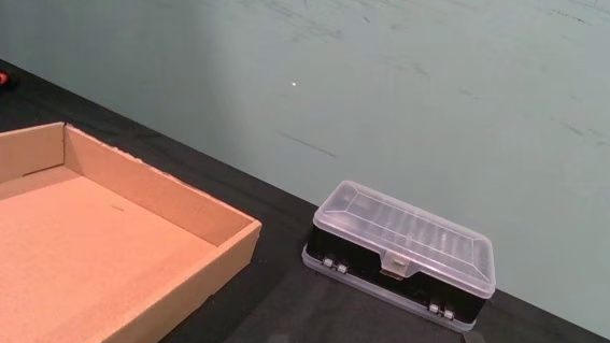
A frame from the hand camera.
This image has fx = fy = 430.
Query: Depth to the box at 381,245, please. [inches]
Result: 13.3 in
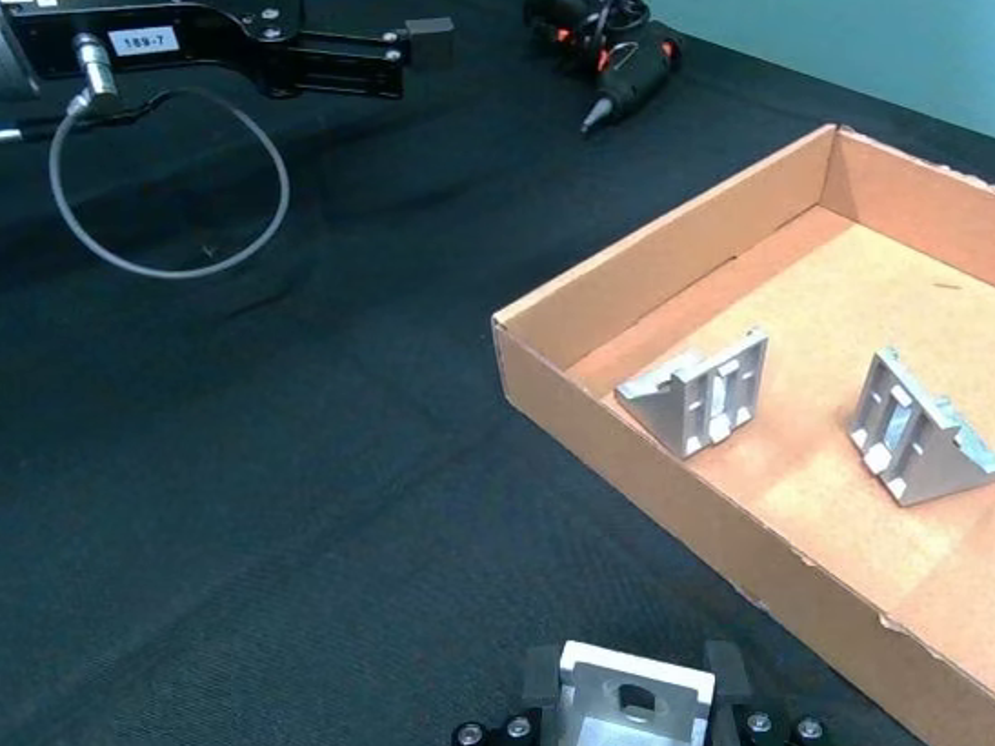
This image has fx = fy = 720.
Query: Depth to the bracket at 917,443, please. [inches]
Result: 8.5 in
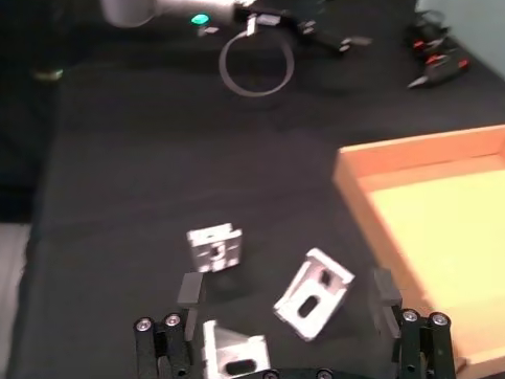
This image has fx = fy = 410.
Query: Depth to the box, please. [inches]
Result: 15.1 in
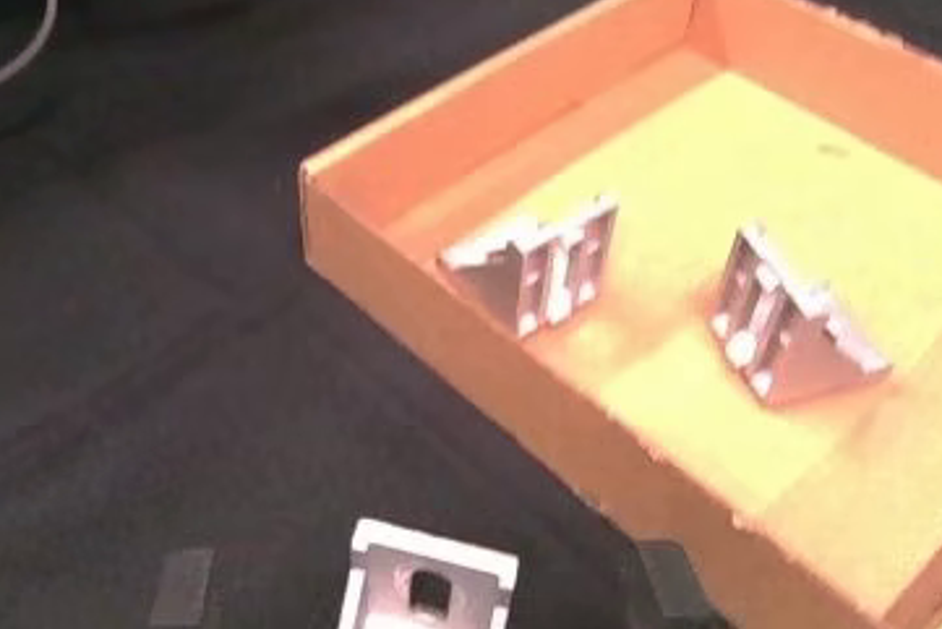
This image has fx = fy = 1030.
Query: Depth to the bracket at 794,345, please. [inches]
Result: 10.7 in
